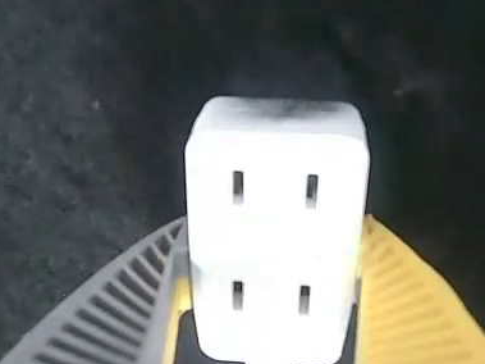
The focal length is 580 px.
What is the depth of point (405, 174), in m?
0.115
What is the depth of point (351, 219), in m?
0.096
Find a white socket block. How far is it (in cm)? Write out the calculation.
Position in the image: (275, 165)
Endpoints: (188, 232), (358, 240)
Span in the image = √((358 − 188)² + (240 − 232)²) = 170 px
Actual span ≈ 2.9 cm
Distance from the camera = focal length × actual span ÷ span in the image = 580 × 2.9 ÷ 170 = 9.9 cm
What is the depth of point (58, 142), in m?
0.115
